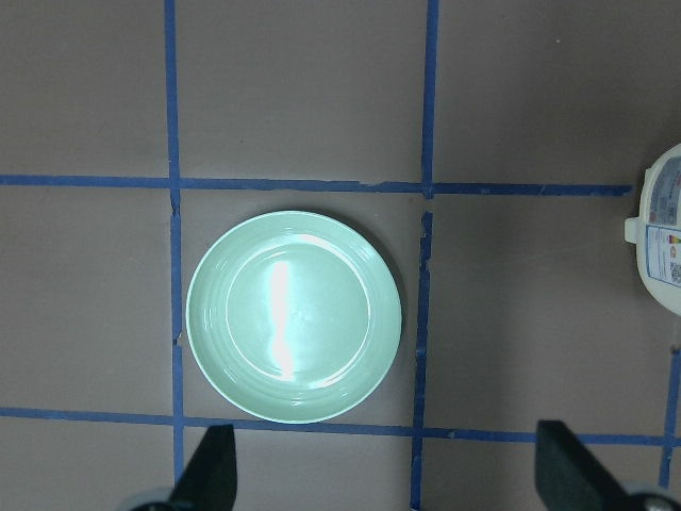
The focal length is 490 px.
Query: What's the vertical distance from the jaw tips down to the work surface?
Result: The tool tip's height over the work surface is 32.1 centimetres.
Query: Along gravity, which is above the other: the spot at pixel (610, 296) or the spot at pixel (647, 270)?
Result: The one that's higher is the spot at pixel (647, 270).
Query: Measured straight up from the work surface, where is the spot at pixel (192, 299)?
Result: Measured up from the work surface, the spot at pixel (192, 299) is at 1.7 centimetres.
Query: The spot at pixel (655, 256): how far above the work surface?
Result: Measured up from the work surface, the spot at pixel (655, 256) is at 5.1 centimetres.
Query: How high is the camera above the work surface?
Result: The lens's height over the work surface is 47.3 centimetres.
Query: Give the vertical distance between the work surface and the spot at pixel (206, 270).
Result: Relative to the work surface, the height of the spot at pixel (206, 270) is 1.5 centimetres.
